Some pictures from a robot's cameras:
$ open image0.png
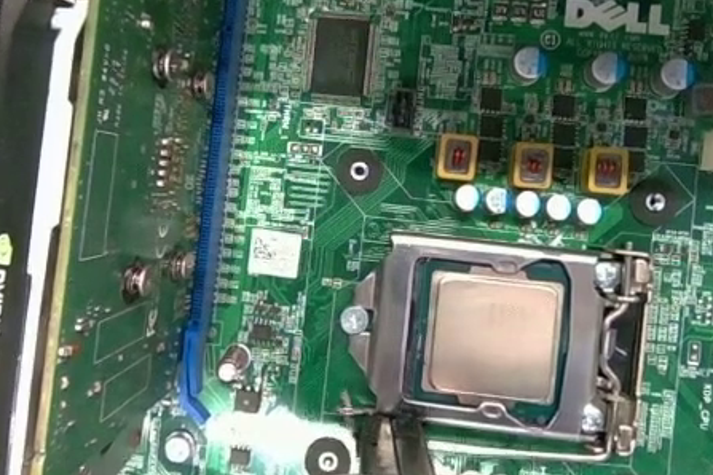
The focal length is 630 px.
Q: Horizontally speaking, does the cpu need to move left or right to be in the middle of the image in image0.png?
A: left
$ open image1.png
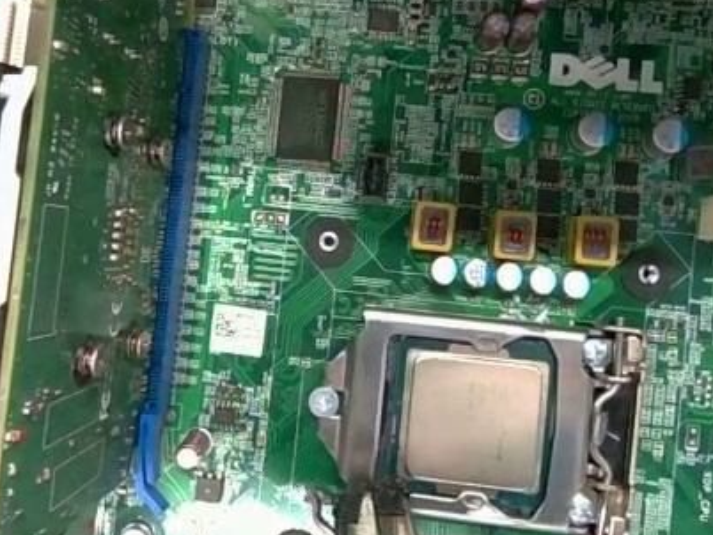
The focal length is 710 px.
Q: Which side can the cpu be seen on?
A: right
